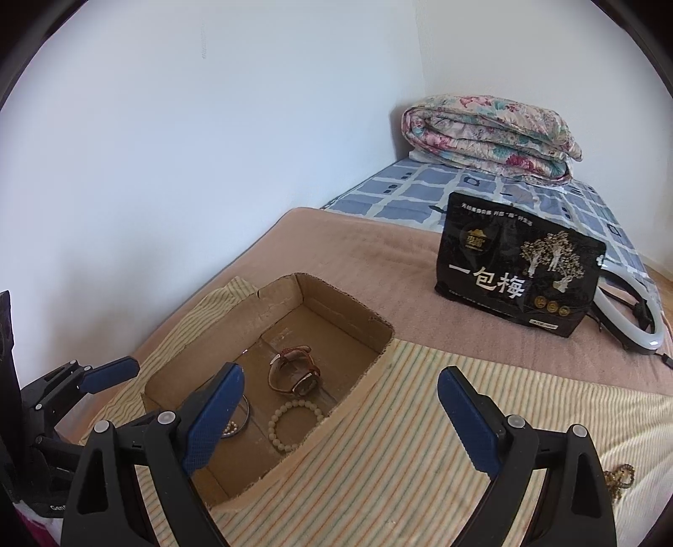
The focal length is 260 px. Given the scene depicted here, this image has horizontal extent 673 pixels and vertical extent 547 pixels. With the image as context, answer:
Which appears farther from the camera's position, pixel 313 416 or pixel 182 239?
pixel 182 239

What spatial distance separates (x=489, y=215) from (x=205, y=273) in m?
0.501

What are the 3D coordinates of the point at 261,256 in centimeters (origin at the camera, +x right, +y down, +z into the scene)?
(-15.2, -7.2, 49.9)

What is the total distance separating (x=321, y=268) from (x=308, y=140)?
37.3 centimetres

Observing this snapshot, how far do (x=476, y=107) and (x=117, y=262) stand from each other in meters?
1.126

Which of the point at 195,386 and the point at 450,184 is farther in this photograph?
the point at 450,184

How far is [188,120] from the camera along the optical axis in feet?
1.059

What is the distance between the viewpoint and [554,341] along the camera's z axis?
0.876ft

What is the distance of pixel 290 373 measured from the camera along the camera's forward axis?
0.291 m

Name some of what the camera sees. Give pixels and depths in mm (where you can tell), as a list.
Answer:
- cream bead bracelet (295, 425)
- ring light (635, 316)
- red-strapped watch (295, 373)
- open cardboard box (349, 320): 312 mm
- black snack bag (517, 274): 278 mm

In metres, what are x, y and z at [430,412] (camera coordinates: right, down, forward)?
(0.096, 0.126, 0.238)

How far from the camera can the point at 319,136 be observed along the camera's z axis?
0.607m

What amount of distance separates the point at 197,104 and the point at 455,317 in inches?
21.87

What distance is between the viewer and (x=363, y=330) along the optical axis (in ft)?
0.980

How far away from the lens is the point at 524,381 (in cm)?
23.4

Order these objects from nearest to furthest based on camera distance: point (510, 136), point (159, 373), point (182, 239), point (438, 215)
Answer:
1. point (159, 373)
2. point (182, 239)
3. point (438, 215)
4. point (510, 136)

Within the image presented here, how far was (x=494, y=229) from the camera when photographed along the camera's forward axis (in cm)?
27.9

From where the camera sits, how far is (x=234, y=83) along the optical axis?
13.94 inches
